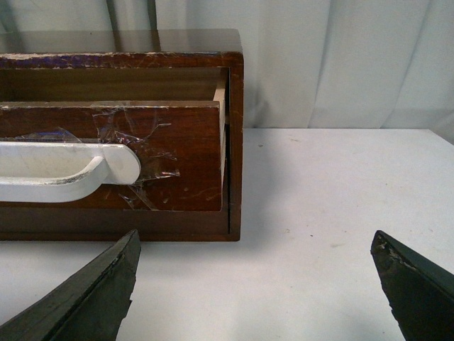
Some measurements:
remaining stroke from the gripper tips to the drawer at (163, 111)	9 centimetres
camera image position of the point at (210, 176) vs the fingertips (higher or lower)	Higher
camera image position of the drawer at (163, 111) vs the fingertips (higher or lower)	Higher
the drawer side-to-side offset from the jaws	Left: 5 centimetres
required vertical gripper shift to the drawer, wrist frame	Up: 2 centimetres
